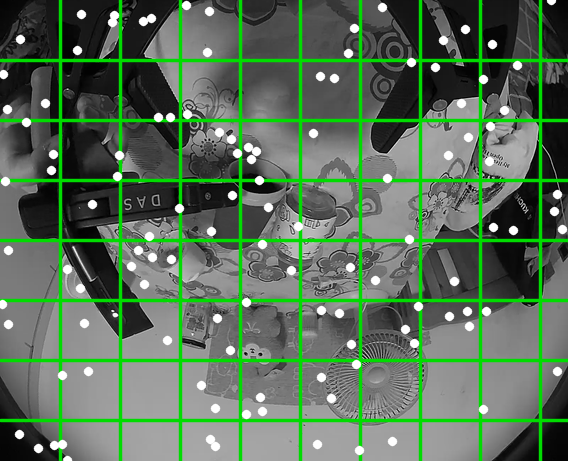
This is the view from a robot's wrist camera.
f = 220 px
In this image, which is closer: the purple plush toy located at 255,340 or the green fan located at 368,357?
the green fan
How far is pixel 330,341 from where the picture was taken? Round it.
~0.54m
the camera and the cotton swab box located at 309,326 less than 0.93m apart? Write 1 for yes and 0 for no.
1
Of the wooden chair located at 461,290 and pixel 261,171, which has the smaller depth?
pixel 261,171
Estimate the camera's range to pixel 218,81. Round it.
~0.17m
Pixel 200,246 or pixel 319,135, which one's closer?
pixel 319,135
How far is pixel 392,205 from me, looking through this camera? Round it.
~0.28m
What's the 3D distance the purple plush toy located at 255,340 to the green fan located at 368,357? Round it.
~0.29m
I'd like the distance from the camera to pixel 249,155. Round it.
~0.23m
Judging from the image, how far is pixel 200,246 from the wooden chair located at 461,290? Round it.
~0.80m
